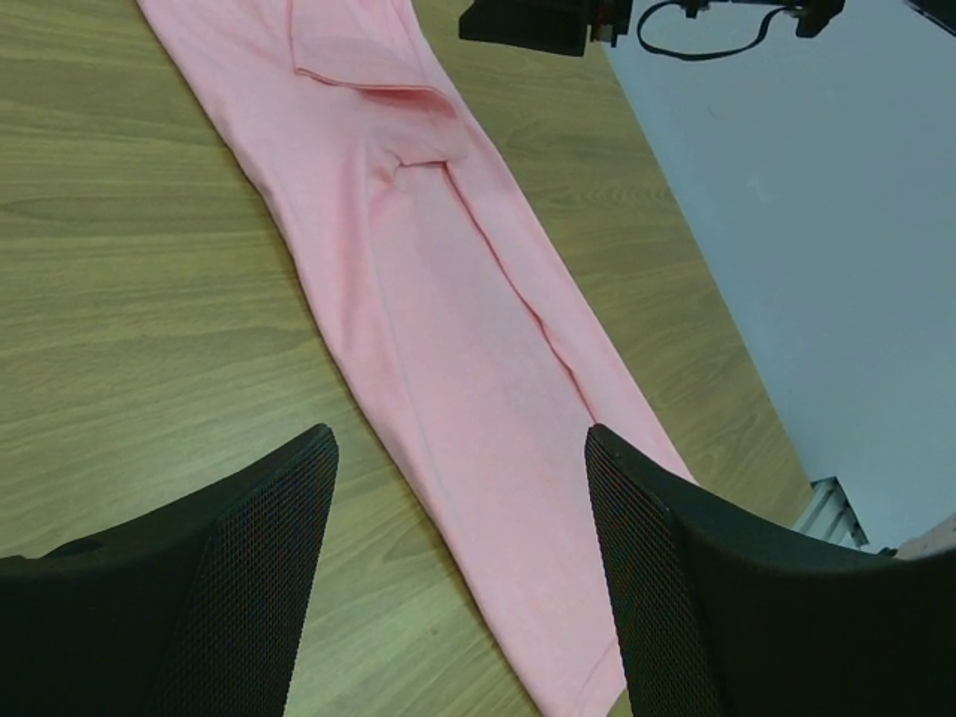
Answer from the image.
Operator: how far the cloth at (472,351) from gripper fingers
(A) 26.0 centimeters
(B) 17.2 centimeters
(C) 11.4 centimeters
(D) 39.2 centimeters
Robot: A
